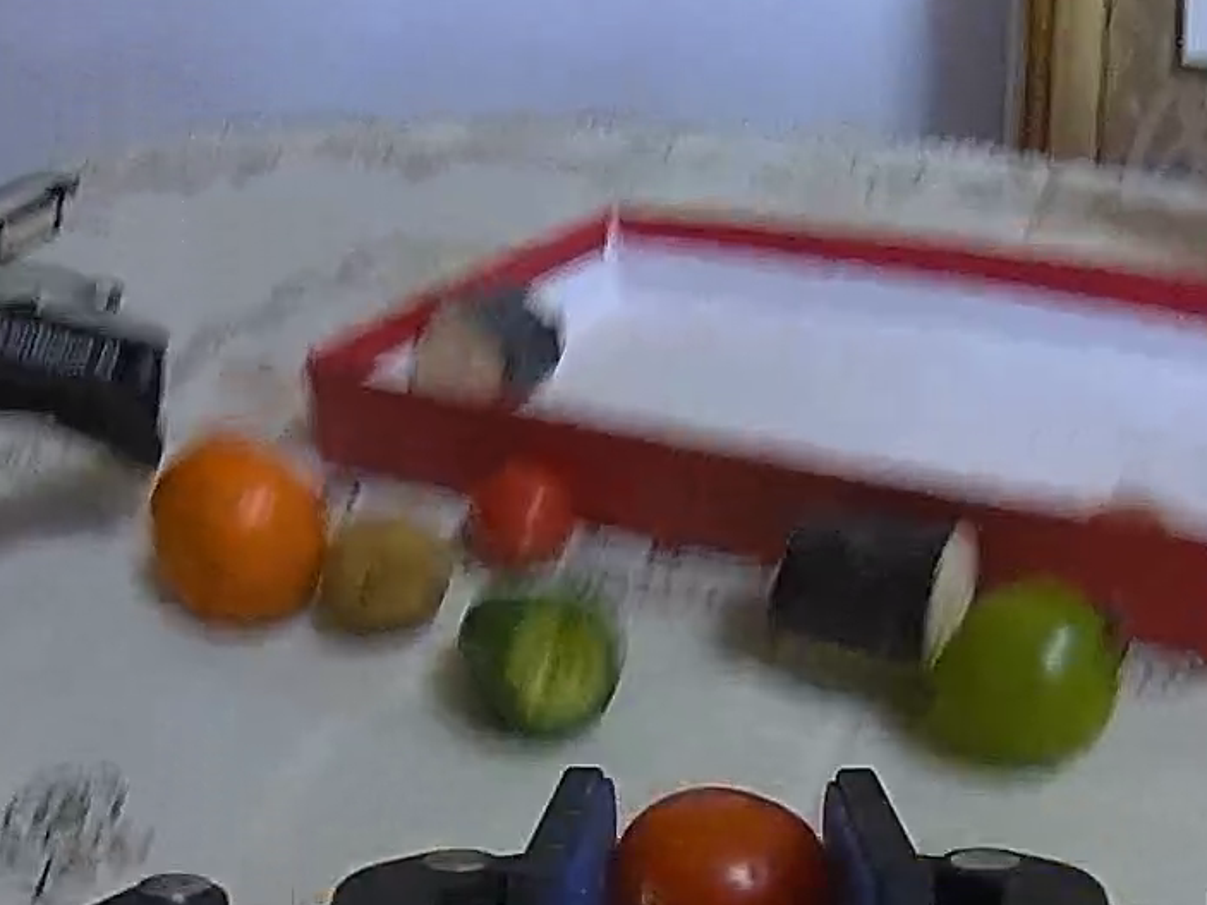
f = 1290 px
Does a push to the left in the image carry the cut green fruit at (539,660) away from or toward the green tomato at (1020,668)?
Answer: away from
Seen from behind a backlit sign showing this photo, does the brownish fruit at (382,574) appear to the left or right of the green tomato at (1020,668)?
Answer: right
